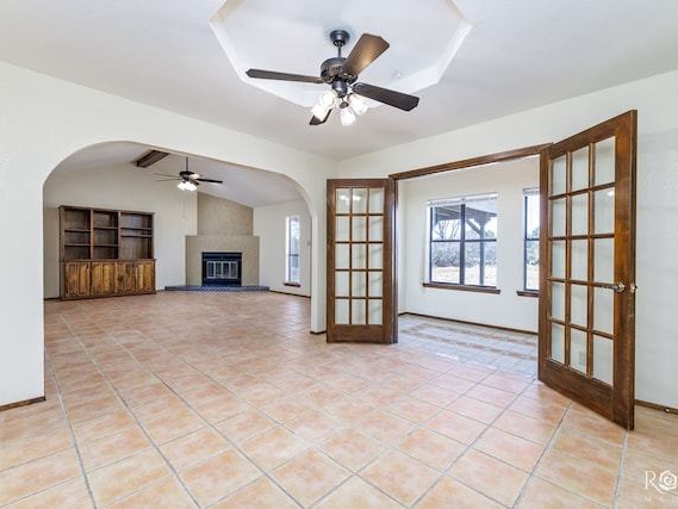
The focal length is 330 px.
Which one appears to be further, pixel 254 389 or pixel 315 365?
pixel 315 365

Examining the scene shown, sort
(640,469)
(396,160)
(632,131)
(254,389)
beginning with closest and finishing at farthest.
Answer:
1. (640,469)
2. (632,131)
3. (254,389)
4. (396,160)

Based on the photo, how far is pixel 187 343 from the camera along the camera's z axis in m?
4.24

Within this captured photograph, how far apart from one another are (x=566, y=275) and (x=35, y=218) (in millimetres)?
4280

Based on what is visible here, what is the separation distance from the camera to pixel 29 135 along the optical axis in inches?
100.0

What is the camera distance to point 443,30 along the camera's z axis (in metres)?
2.23

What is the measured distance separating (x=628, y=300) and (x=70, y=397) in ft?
13.8

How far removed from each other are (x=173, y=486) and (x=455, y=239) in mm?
5174

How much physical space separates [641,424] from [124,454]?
11.1ft

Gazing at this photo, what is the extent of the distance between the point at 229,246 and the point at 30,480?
29.0 ft

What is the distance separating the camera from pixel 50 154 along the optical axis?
8.64ft

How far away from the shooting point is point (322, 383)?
9.90 feet

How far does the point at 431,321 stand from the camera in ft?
18.5

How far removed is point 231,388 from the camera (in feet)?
9.56

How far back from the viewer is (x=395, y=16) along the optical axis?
209 cm

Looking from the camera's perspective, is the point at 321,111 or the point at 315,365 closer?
the point at 321,111

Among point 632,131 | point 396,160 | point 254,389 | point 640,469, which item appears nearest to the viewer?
point 640,469

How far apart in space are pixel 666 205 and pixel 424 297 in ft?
12.5

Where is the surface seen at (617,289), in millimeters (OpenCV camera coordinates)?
(1905, 236, 2265)

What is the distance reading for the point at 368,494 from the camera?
166 centimetres

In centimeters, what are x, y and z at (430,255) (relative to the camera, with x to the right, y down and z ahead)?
(168, 2, 608)

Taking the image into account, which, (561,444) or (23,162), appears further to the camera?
(23,162)

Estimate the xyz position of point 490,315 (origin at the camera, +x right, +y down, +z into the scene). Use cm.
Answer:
(236, 95, 518)
